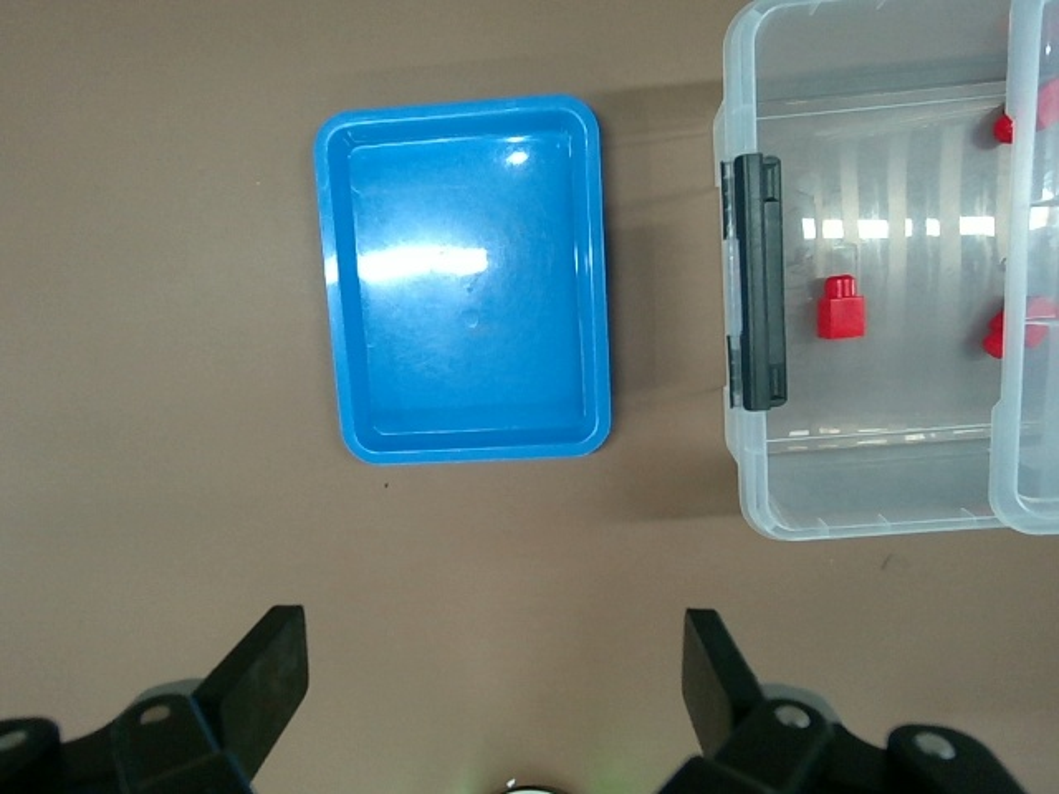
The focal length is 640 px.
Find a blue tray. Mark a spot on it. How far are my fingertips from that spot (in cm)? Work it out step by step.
Where the fingertips would meet: at (494, 646), depth ≈ 16.4 cm
Blue tray: at (460, 210), depth ≈ 61.8 cm
Ahead = object depth - fingertip depth = 61.8 - 16.4 = 45.4 cm
Right of the fingertips ≈ -6.1 cm
Down from the fingertips ≈ -24.9 cm
Straight-line distance = √(ahead² + right² + down²) = √(45.4² + (-6.1)² + (-24.9)²) = 52.1 cm
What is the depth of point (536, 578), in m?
0.676
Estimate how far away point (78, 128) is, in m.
0.623
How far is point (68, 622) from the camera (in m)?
0.709
